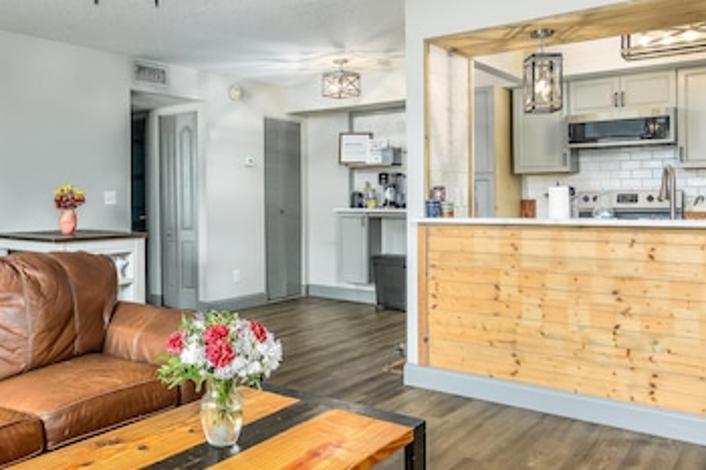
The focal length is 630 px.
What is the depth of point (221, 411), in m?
1.847
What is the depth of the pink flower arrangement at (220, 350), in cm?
182.0
